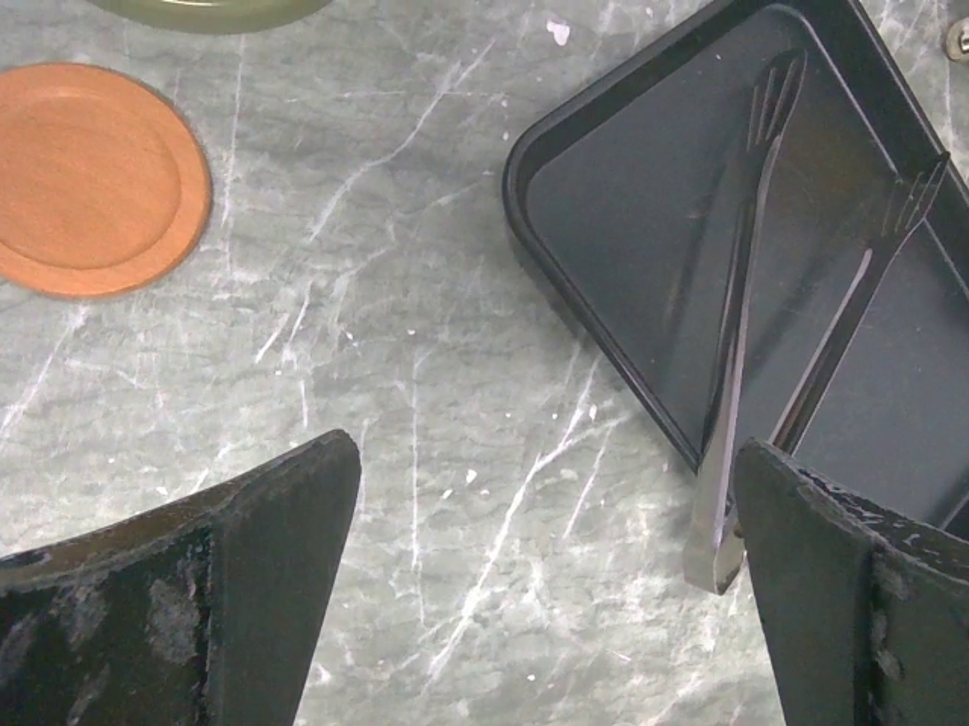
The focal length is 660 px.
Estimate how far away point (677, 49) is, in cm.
32.7
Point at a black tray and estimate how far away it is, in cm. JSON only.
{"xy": [948, 409], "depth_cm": 40.3}
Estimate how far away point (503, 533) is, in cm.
30.9
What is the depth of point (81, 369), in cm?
25.5
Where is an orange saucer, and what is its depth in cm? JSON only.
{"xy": [70, 177], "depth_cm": 25.0}
